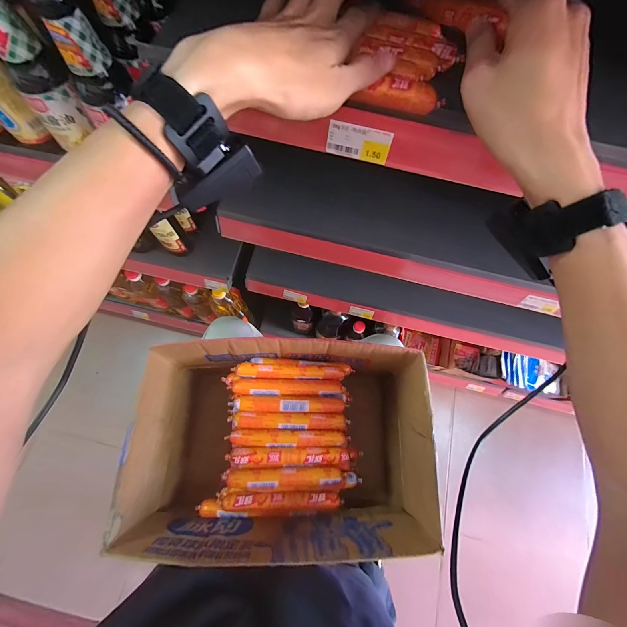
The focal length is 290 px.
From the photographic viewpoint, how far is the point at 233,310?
0.857 metres

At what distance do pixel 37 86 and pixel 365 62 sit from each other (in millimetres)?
370

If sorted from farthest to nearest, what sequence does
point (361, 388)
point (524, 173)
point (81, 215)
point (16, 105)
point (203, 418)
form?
point (361, 388) → point (203, 418) → point (16, 105) → point (524, 173) → point (81, 215)

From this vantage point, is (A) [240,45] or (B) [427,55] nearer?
(A) [240,45]

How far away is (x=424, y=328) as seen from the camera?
75.5 centimetres

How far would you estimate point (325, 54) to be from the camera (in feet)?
0.686

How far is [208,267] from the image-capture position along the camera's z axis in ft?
2.540

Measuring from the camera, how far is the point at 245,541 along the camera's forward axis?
338mm

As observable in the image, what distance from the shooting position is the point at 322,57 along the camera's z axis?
0.207 metres

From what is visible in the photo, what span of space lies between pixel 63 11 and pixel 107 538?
51.2 centimetres

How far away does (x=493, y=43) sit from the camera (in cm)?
21.1

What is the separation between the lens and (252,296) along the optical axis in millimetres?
1142

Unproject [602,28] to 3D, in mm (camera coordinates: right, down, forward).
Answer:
(614, -605, 615)

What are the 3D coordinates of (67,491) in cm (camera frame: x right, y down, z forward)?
(-85.6, 62.0, 101.0)

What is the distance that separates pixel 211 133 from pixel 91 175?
2.91 inches

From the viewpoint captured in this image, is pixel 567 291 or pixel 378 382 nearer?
pixel 567 291

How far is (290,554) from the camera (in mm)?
317

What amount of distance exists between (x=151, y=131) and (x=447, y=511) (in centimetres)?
125.7

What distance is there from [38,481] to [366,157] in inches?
53.59

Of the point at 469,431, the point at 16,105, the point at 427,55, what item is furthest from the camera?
the point at 469,431

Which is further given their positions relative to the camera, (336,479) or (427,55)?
(336,479)

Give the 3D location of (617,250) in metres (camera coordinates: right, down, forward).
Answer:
(0.185, -0.039, 0.176)

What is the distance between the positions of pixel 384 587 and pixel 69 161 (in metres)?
0.638
